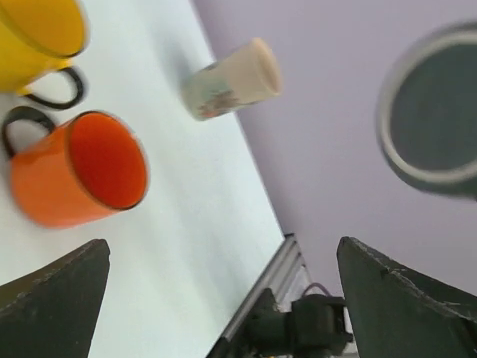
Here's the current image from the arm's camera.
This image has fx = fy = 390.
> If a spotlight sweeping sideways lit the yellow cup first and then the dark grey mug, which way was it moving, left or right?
right
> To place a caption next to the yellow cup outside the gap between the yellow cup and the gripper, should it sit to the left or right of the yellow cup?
left
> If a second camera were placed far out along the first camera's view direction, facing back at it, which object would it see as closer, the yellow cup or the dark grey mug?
the yellow cup
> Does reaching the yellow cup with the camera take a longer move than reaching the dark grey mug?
yes
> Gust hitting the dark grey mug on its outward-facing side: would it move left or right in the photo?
left
